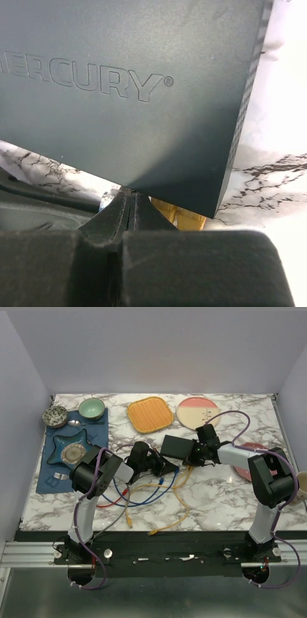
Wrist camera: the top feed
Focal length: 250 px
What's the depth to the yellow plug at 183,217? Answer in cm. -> 12.8
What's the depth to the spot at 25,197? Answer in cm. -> 16.2
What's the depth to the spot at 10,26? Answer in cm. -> 11.2
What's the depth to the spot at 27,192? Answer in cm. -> 16.6
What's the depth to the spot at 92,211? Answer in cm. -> 17.0
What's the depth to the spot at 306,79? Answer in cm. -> 9.2
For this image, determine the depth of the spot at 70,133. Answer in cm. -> 12.5
